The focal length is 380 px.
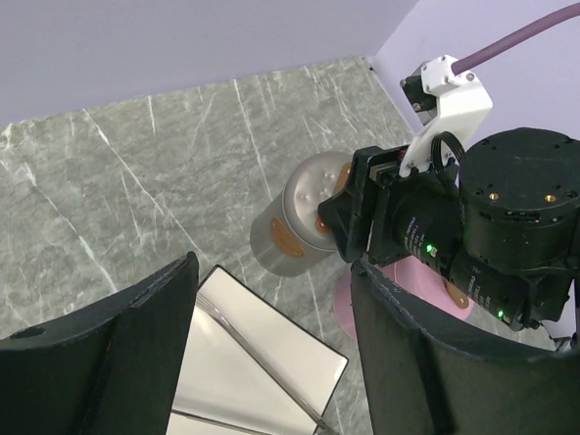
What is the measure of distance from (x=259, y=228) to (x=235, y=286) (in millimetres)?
79

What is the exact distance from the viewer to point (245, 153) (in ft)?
1.942

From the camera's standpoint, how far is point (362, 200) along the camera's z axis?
28.9 cm

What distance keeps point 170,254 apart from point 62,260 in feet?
0.393

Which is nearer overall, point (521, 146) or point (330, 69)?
point (521, 146)

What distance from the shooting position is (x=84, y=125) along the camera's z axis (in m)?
0.500

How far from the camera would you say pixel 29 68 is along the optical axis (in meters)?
0.416

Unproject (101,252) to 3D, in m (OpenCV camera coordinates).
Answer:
(-0.222, 0.041, 0.448)

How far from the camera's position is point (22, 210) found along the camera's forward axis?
42.9cm

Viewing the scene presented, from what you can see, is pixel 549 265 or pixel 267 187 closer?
pixel 549 265

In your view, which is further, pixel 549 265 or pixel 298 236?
pixel 298 236

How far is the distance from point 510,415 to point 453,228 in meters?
0.219

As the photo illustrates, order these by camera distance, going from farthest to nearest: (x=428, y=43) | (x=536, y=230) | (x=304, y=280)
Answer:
(x=428, y=43), (x=304, y=280), (x=536, y=230)

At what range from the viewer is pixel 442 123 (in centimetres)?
25.0

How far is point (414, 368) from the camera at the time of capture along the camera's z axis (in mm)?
74

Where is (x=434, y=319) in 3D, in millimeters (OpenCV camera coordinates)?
(33, 23, 87)

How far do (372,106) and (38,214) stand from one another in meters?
0.609

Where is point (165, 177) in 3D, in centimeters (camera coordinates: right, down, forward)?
(-17.0, -5.4, 52.0)

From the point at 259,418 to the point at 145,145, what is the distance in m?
0.379

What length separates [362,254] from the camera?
32.5cm

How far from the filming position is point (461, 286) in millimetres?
248

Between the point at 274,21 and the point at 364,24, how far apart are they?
23.3cm

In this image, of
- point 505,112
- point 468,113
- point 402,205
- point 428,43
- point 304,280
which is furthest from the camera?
point 428,43
